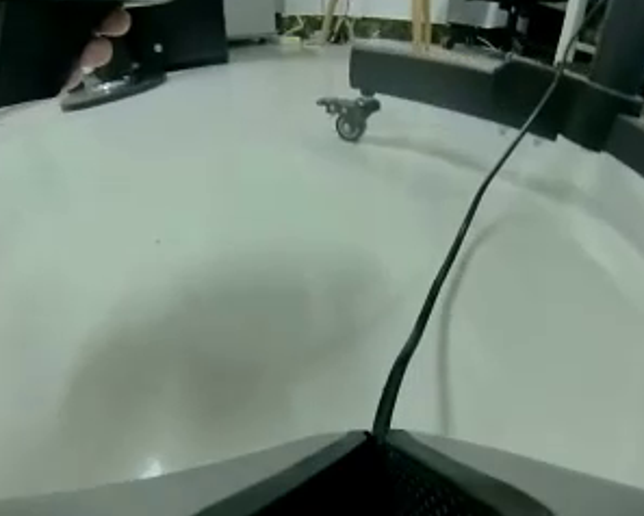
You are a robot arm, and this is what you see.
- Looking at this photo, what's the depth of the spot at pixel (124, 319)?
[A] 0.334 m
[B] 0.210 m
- B
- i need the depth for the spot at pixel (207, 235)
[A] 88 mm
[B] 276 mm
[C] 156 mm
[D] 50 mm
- B
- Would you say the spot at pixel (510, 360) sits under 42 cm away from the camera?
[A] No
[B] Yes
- B
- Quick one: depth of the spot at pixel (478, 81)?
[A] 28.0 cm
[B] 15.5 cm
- A
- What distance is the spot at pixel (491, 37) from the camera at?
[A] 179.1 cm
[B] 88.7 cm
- A
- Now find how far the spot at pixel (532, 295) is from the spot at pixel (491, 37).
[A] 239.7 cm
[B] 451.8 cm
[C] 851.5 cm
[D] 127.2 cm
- A
